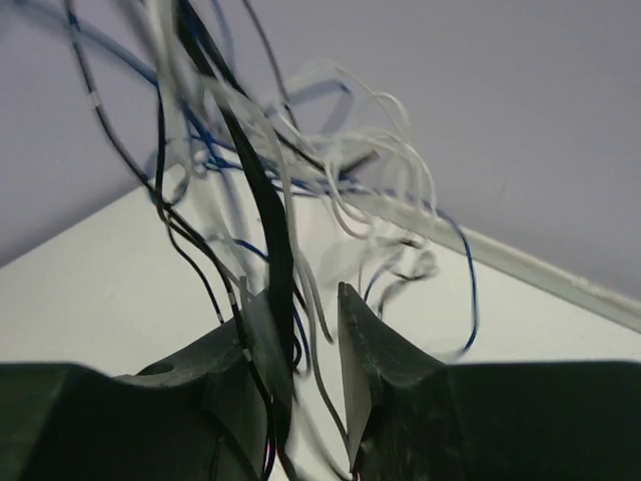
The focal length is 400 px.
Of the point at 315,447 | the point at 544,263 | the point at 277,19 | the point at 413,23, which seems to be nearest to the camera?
the point at 315,447

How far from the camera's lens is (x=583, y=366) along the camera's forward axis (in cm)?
3.4

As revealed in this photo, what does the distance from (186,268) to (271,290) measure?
39.5 centimetres

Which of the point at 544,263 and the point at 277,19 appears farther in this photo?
the point at 277,19

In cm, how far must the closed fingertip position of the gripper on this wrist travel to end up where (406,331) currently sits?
27.1

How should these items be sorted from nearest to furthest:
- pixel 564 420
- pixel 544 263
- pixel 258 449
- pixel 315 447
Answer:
pixel 564 420, pixel 258 449, pixel 315 447, pixel 544 263

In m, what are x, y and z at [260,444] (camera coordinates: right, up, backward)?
(-0.016, -0.053, -0.104)

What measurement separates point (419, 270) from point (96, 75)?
51.6 centimetres

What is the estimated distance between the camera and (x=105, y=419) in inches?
1.50

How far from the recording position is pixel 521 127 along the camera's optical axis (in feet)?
1.20

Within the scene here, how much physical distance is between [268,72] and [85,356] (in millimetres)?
421

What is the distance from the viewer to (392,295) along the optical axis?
431mm

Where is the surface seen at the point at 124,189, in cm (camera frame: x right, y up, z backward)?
(-32.5, 8.8, -64.6)

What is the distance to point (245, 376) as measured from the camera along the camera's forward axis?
86mm

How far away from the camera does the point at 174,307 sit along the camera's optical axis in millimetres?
451

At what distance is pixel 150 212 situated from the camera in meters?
0.59

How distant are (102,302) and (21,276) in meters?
0.15

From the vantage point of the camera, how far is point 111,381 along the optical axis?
0.04 m

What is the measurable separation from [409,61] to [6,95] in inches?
19.23

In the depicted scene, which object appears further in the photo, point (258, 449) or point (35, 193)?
point (35, 193)

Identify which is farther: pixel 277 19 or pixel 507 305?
pixel 277 19

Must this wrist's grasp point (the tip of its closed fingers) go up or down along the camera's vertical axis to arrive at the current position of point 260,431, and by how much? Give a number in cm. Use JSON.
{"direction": "down", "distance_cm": 3.0}

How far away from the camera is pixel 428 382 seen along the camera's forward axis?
3.8cm

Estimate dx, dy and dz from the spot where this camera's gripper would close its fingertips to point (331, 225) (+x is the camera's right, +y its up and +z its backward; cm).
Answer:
(1.7, 4.3, -38.9)

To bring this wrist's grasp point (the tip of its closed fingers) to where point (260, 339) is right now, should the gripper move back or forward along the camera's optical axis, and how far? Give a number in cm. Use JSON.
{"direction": "back", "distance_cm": 4.5}

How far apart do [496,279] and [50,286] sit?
1.771ft

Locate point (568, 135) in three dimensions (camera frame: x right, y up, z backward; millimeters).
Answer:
(216, 94, -344)
